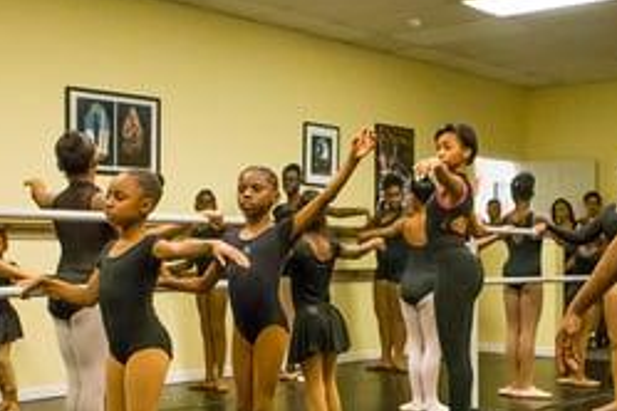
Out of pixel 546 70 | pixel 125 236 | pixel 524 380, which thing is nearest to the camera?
pixel 125 236

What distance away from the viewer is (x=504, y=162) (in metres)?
10.8

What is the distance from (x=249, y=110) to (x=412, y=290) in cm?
320

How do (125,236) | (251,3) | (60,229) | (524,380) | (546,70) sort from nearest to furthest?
1. (125,236)
2. (60,229)
3. (524,380)
4. (251,3)
5. (546,70)

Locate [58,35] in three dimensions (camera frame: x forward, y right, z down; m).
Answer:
(6.85, -1.62, -1.10)

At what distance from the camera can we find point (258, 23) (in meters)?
8.16

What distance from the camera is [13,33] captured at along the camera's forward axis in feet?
21.7

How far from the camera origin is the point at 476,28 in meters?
8.23

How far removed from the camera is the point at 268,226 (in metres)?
3.44

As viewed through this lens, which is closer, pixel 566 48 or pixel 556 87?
pixel 566 48

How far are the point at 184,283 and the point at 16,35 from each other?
3.64 m

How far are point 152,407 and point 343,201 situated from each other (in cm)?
579

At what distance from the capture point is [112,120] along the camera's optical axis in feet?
23.2

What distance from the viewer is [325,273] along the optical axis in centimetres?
419

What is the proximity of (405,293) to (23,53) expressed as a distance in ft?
10.0

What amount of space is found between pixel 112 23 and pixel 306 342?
3.88 m

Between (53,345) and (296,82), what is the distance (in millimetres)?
3072

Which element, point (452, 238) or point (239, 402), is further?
point (452, 238)

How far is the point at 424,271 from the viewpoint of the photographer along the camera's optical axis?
533cm

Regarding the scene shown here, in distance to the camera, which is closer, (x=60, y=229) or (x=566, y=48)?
(x=60, y=229)

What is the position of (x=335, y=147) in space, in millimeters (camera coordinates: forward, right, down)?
(8711, 253, -506)

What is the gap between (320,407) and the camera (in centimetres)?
402

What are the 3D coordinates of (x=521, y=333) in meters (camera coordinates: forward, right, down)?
(6.25, 1.39, 0.83)
